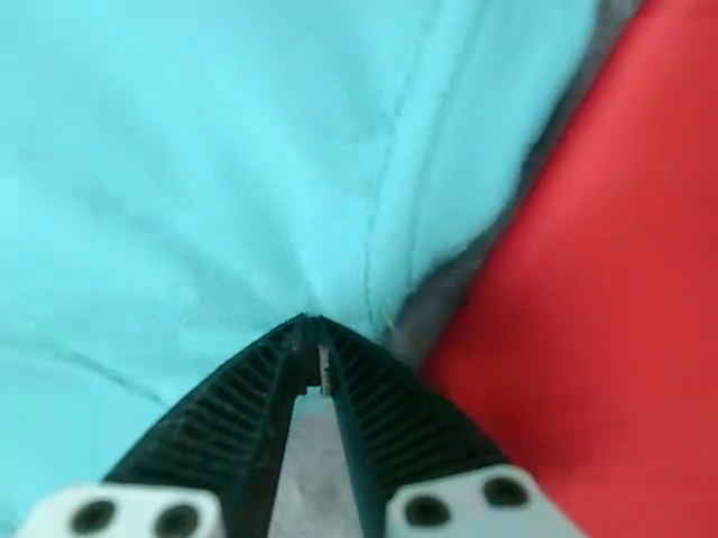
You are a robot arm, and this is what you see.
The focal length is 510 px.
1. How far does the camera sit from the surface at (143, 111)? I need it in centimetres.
11.0 cm
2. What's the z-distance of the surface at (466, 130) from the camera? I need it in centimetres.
10.6 cm
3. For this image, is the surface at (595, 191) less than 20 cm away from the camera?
Yes
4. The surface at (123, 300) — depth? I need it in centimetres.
12.7 cm
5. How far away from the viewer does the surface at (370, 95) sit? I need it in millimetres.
105 mm
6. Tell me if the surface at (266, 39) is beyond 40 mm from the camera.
Yes
